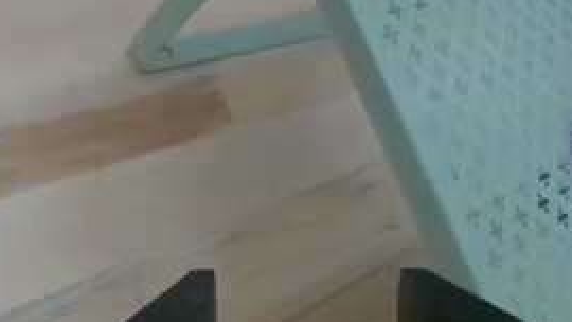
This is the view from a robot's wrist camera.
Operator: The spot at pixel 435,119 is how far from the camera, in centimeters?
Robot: 23.1cm
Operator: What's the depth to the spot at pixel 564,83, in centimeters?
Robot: 28.7cm
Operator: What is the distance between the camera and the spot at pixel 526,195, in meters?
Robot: 0.245m
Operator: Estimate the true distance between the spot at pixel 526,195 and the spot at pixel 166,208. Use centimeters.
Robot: 15.8cm
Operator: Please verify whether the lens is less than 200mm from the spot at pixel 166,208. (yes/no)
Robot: No
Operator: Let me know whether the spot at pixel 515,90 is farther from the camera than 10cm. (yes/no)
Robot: Yes
